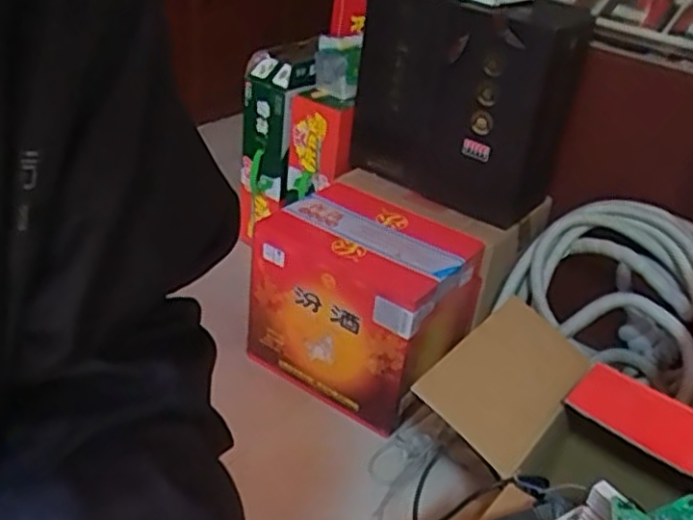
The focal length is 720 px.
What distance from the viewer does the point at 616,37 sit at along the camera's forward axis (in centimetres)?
114.2

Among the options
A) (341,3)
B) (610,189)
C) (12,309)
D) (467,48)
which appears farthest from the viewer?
(341,3)

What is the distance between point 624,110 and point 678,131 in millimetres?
120

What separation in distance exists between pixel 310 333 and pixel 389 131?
0.397m

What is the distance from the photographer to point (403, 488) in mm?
1097

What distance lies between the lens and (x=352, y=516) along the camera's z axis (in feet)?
3.489

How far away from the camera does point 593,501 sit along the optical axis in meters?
0.603

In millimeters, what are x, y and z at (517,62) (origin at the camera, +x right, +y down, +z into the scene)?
(266, -308, 1118)

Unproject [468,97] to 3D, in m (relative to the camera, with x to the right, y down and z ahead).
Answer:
(0.202, -0.268, 1.187)

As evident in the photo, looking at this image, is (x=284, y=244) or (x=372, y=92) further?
(x=372, y=92)

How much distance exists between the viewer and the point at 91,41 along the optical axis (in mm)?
248

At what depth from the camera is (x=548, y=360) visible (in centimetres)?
94.1

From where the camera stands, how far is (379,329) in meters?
1.110

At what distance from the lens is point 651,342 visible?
4.292ft

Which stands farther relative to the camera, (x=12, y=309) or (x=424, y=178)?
(x=424, y=178)

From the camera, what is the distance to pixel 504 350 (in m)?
0.935

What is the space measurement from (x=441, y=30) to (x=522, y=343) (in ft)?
1.737

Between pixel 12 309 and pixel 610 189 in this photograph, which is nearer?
pixel 12 309

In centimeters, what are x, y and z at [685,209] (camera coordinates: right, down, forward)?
(55.1, -8.2, 116.5)

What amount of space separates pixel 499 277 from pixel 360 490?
17.80 inches

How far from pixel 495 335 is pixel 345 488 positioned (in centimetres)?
35.4

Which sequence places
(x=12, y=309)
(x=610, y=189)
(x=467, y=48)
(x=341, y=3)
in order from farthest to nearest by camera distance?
(x=341, y=3) → (x=610, y=189) → (x=467, y=48) → (x=12, y=309)

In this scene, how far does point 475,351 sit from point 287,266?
1.255 ft
